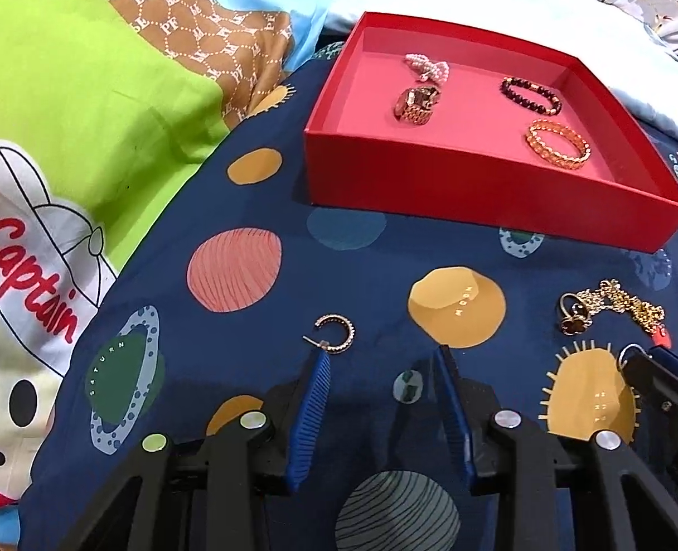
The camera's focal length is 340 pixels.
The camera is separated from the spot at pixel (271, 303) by 154 mm.
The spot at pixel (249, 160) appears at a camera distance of 211 mm.
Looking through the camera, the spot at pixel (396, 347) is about 142 mm away.
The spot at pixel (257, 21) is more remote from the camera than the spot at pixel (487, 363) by 125 mm.
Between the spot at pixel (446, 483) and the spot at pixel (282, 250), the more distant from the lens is the spot at pixel (282, 250).
